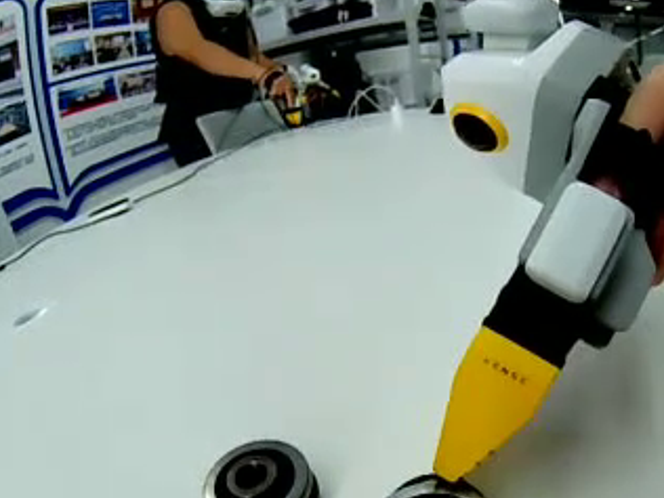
What's the camera depth reading for the point at (429, 28) in cm? Answer in a sentence.
The distance from the camera to the point at (429, 28) is 256.9 cm.
farther from camera: the point at (400, 461) or the point at (234, 324)? Answer in a sentence.
Of the point at (400, 461) and the point at (234, 324), the more distant from the viewpoint is the point at (234, 324).
From the camera's point of view, is the point at (284, 478) or the point at (183, 433) farther away? Answer in a sentence.
Checking the point at (183, 433) against the point at (284, 478), the farther from the camera turns out to be the point at (183, 433).
Does the camera see the point at (318, 179) from a shorter distance than the point at (349, 253)? Yes or no?
No.
distance the point at (234, 324) and the point at (284, 478)
Give it in cm. Answer in a sentence.
The 3D distance between the point at (234, 324) and the point at (284, 478) comes to 16.6 cm.
Now find how far the point at (429, 28) is from the point at (400, 461). Give it in cm. Answer in a sentence.
The distance of the point at (400, 461) from the point at (429, 28) is about 289.2 cm.
